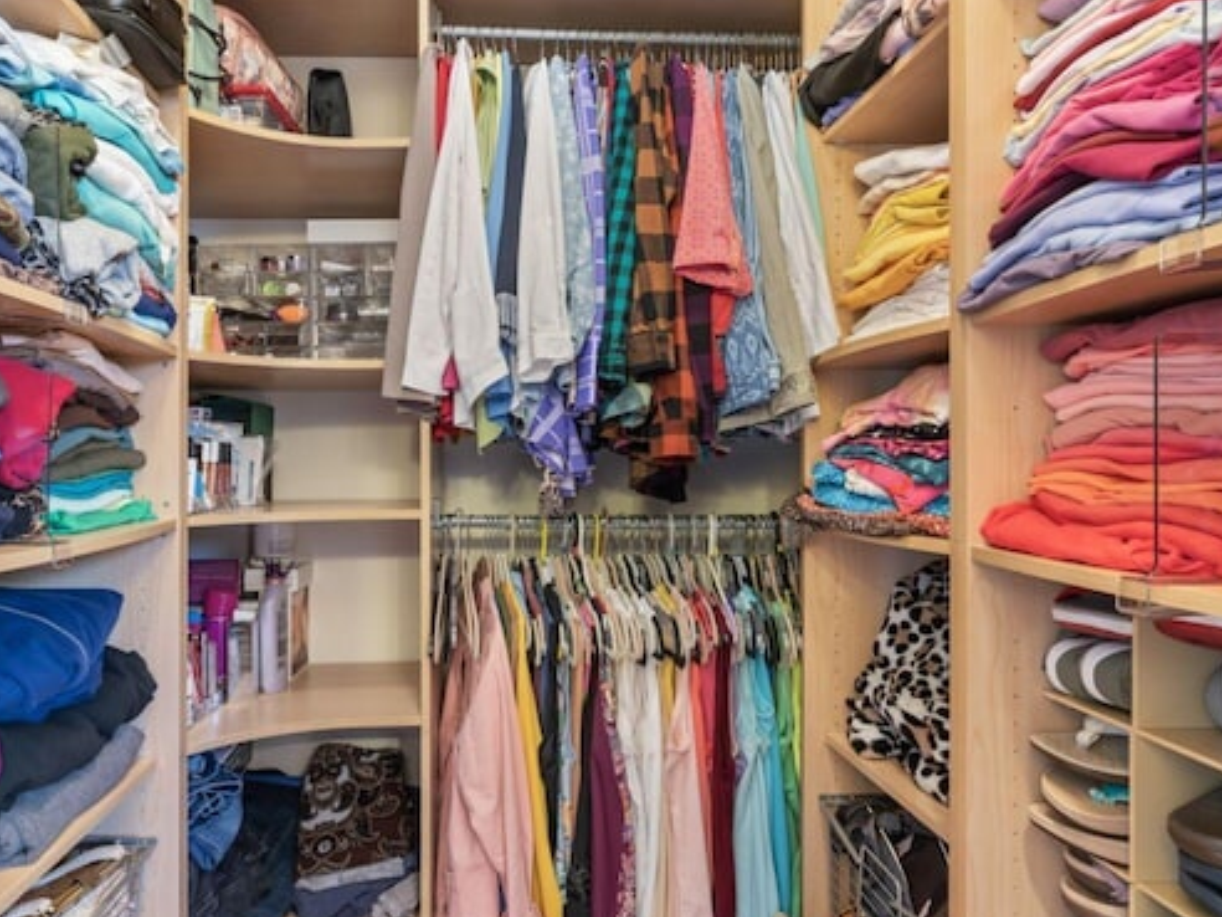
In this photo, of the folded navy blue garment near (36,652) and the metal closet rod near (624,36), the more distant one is the metal closet rod.
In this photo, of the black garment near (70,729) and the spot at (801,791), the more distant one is the spot at (801,791).
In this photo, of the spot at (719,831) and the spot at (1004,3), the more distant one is the spot at (719,831).
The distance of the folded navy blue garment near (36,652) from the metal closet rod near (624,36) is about 1.63 m.
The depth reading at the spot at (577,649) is 1.77 m.
